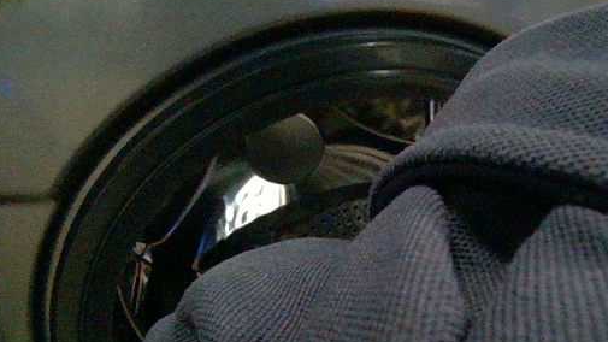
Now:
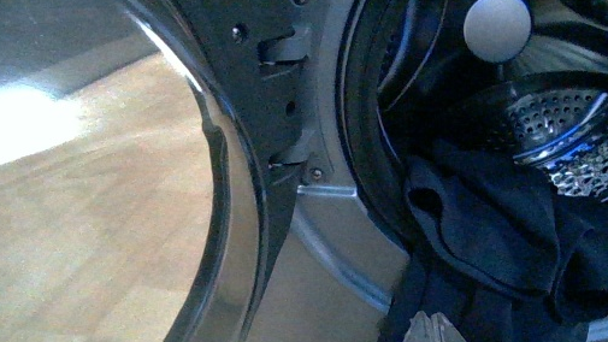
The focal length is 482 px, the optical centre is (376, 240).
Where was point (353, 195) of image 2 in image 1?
out of view
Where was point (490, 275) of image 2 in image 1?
out of view
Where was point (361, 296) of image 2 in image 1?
out of view
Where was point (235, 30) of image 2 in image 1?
out of view
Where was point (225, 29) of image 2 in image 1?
out of view
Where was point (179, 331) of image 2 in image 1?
out of view
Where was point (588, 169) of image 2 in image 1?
hidden
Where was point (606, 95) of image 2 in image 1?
hidden
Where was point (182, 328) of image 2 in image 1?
out of view
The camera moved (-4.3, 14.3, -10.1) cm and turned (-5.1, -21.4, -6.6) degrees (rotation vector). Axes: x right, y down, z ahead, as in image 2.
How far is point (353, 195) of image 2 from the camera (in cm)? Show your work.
Same point in image 1: out of view, so can't triangulate
Depth ≈ 44.9 cm
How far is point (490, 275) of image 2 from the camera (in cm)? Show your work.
Same point in image 1: out of view, so can't triangulate
Depth ≈ 42.9 cm
